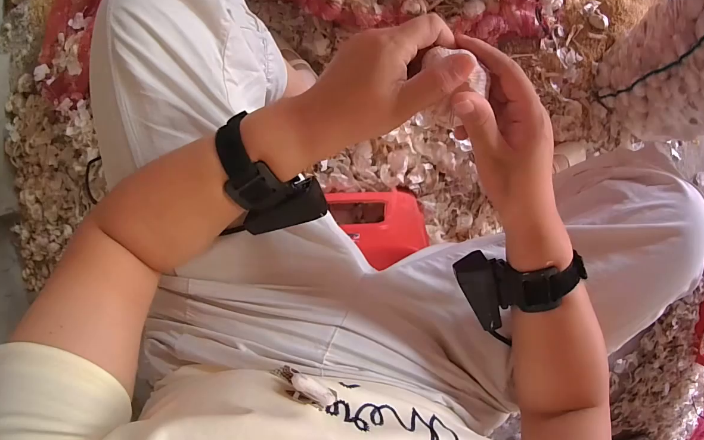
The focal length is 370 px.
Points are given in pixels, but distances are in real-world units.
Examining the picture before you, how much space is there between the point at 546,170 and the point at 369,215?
45.2cm

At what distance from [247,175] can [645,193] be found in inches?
15.49

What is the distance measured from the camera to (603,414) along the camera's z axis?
246mm

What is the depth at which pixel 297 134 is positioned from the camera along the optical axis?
0.242 meters

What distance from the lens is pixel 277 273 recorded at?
13.55 inches

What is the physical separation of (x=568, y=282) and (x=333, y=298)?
0.204m

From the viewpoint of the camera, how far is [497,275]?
11.14 inches

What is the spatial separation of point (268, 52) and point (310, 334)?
348mm

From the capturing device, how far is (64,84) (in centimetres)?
59.8

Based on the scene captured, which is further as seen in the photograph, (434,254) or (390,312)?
(434,254)

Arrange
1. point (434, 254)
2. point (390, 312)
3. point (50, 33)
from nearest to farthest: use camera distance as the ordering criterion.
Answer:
point (390, 312) → point (434, 254) → point (50, 33)

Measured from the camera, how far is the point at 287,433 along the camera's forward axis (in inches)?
6.59

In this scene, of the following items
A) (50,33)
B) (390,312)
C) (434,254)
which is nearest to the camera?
(390,312)

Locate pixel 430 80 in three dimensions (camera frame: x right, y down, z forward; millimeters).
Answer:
(49, -87, 214)

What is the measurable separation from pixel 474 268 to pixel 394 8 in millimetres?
521

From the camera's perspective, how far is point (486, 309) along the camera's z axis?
11.64 inches

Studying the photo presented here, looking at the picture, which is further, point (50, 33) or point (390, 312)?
point (50, 33)

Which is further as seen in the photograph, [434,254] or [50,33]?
[50,33]

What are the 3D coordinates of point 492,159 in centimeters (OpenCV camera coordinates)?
(9.5, -3.9, 23.3)

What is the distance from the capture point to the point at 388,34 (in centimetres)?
21.6

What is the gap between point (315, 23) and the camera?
0.647 metres

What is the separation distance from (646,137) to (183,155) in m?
0.855

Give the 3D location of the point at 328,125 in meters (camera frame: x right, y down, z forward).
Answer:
(-0.016, -0.063, 0.241)
